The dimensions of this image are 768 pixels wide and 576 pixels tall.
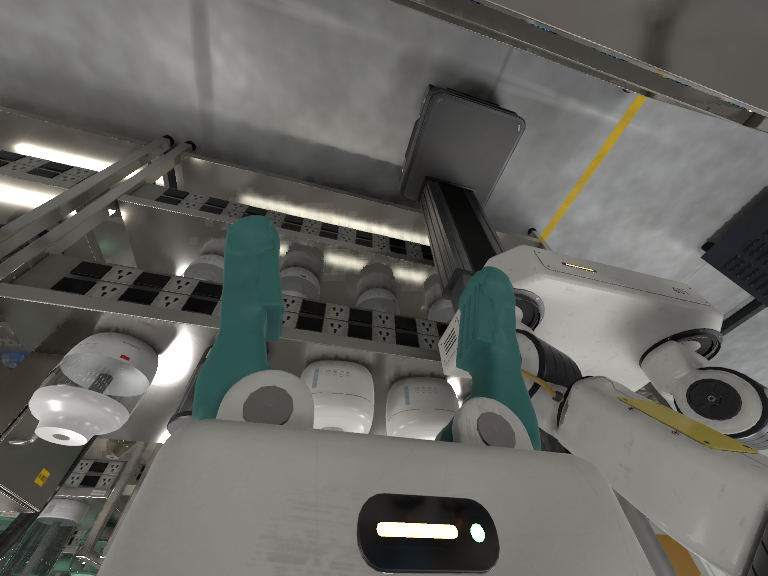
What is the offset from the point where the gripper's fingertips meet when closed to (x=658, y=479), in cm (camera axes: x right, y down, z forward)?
(20.5, 15.1, 10.9)

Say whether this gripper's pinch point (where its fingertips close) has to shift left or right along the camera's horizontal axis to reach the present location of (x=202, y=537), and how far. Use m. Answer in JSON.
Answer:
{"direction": "left", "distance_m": 0.017}

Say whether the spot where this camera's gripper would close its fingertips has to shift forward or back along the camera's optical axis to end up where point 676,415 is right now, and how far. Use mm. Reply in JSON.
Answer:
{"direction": "forward", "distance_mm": 145}

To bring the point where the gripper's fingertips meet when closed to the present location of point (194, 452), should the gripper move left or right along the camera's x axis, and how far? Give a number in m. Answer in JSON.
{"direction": "left", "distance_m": 0.022}

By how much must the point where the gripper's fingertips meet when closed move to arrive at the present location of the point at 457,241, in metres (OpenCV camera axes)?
(0.237, -0.139, 0.873)

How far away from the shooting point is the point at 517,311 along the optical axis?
48.3cm

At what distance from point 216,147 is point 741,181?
2706mm

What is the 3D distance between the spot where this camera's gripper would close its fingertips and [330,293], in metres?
1.21

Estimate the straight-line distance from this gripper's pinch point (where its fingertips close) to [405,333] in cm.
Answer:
82.7

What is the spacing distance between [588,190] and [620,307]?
150.6 centimetres

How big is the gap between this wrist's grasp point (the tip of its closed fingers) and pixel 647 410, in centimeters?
28.8

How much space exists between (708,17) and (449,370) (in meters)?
0.61

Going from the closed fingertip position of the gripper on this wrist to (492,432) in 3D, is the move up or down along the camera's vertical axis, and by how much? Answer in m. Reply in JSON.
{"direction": "down", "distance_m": 0.042}

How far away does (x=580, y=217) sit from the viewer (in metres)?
1.78

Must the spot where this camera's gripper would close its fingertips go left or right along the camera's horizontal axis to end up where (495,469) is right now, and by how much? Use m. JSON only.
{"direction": "right", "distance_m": 0.020}

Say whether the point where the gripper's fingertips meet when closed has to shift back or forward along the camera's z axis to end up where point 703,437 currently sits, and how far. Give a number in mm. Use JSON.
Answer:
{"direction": "forward", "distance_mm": 107}

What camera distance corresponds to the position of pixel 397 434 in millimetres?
823

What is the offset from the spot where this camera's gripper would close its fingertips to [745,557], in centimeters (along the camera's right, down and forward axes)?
(22.6, 17.5, 7.0)

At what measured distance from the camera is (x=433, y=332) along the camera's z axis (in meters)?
0.97

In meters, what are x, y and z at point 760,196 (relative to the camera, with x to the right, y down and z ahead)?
(2.074, -0.504, 1.724)
